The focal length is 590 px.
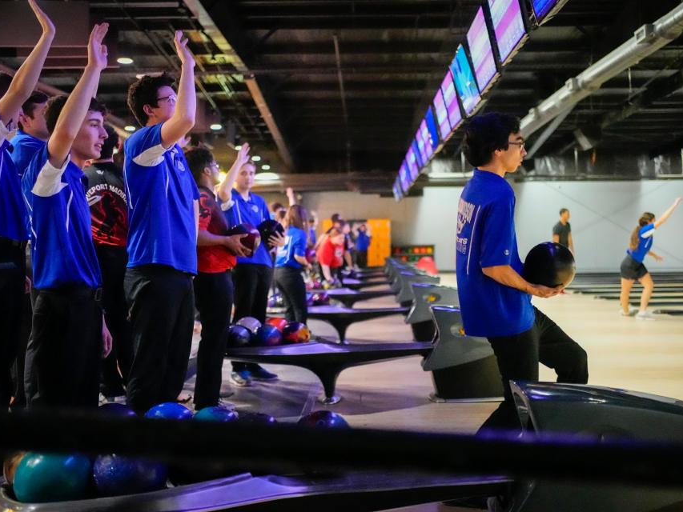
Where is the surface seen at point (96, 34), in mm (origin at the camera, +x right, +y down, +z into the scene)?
(-916, -827, 2197)

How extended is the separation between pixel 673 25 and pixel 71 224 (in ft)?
19.2

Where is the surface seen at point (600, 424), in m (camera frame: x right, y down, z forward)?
(0.78, 0.51, 1.82)

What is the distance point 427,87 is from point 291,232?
4.28 metres

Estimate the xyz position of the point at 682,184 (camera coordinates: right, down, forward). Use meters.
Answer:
(11.33, -2.38, 19.98)

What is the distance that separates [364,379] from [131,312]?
236 centimetres

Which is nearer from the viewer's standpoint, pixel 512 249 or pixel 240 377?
pixel 512 249

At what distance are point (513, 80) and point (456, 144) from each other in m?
6.40

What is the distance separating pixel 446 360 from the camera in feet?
12.5

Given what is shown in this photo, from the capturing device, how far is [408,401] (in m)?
3.85

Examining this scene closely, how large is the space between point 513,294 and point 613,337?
4.85m

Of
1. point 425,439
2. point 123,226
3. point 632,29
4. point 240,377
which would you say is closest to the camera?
point 425,439

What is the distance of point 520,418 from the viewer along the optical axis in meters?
1.98

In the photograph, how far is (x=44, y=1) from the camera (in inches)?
237

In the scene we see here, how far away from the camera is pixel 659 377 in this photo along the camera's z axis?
433cm

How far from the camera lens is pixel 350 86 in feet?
36.9

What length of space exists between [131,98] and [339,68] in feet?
21.6

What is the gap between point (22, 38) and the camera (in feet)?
19.8

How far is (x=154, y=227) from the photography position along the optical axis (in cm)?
254

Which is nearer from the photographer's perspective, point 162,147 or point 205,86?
point 162,147

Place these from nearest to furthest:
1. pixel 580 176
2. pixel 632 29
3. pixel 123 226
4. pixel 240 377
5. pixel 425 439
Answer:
pixel 425 439
pixel 123 226
pixel 240 377
pixel 632 29
pixel 580 176

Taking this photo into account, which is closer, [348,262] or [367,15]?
[367,15]

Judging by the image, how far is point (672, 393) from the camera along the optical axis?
3820 millimetres
